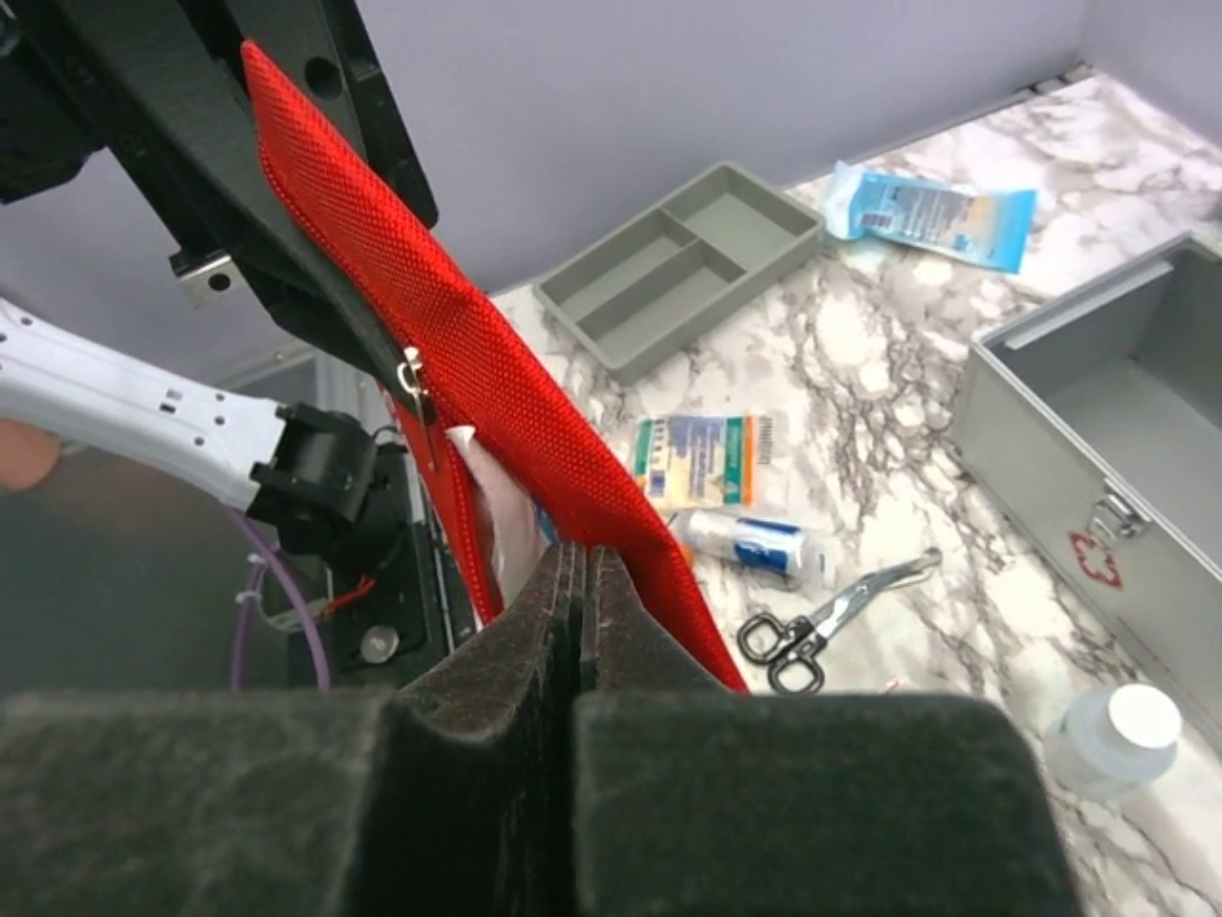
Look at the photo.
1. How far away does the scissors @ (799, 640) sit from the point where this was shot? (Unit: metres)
Roughly 0.490 m.
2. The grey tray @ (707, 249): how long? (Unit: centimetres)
Around 23.3 cm long.
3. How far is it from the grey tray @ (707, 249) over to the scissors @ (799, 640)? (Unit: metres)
Estimated: 0.364 m.
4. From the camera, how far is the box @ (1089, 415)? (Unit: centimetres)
The depth is 52.5 cm.
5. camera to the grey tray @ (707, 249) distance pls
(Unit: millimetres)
Maybe 677 mm.
